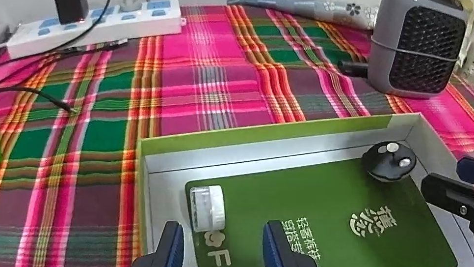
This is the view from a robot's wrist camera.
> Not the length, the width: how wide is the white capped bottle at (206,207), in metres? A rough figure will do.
about 0.02 metres
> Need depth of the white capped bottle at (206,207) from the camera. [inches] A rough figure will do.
about 7 inches
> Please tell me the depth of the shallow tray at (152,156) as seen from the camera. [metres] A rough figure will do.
about 0.20 metres
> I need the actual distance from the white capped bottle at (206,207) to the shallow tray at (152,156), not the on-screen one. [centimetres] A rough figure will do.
about 6 centimetres
